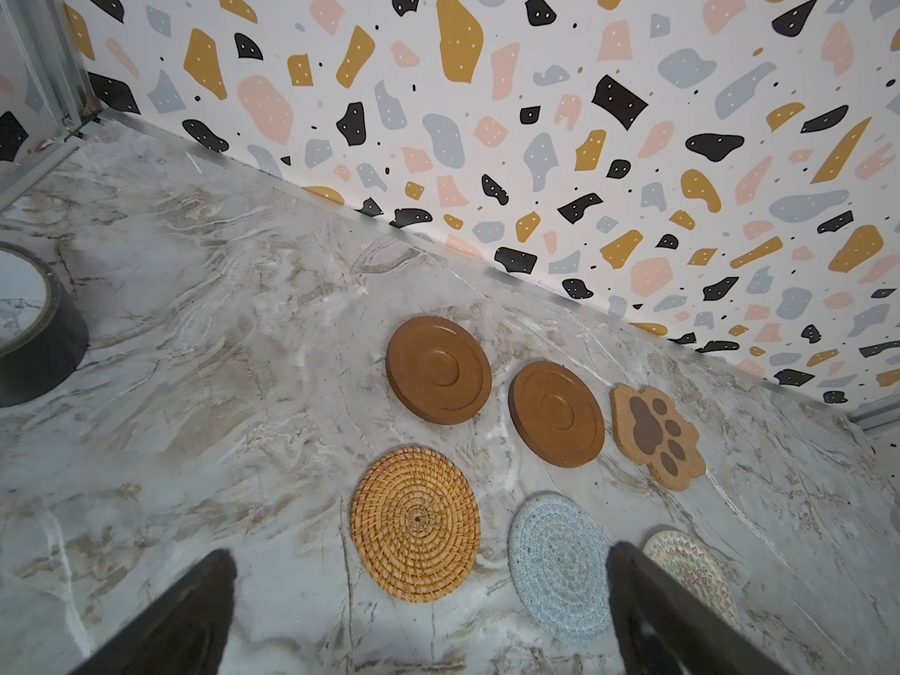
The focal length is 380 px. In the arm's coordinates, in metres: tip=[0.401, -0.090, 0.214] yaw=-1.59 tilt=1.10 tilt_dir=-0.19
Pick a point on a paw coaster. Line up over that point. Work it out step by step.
Paw coaster: at (656, 437)
Where the gripper would land: (312, 615)
Offset right in the image: about 0.357 m
Offset up in the image: about 0.161 m
Image right, in the arm's axes = (cos(yaw), sin(yaw)) = (cos(-1.59), sin(-1.59)) = (-0.019, -1.000)
Image up, in the arm's axes = (-sin(yaw), cos(yaw)) = (1.000, -0.019)
Move = offset right * image right + offset up * image up = 0.357 * (-0.019, -1.000) + 0.161 * (1.000, -0.019) = (0.154, -0.360) m
Goal = tip + move = (0.401, -0.090) + (0.154, -0.360) = (0.555, -0.450) m
Distance to move = sqrt(0.154^2 + (-0.360)^2) = 0.392 m
Lined up before the move (within 0.02 m)? 0.392 >= 0.02, so no
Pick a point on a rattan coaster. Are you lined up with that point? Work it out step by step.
Rattan coaster: at (415, 521)
Where the gripper would land: (312, 615)
Offset right in the image: about 0.070 m
Offset up in the image: about 0.058 m
Image right, in the arm's axes = (cos(yaw), sin(yaw)) = (cos(-1.59), sin(-1.59)) = (-0.019, -1.000)
Image up, in the arm's axes = (-sin(yaw), cos(yaw)) = (1.000, -0.019)
Move = offset right * image right + offset up * image up = 0.070 * (-0.019, -1.000) + 0.058 * (1.000, -0.019) = (0.057, -0.071) m
Goal = tip + move = (0.401, -0.090) + (0.057, -0.071) = (0.458, -0.161) m
Distance to move = sqrt(0.057^2 + (-0.071)^2) = 0.091 m
Lined up (within 0.02 m)? 0.091 >= 0.02, so no
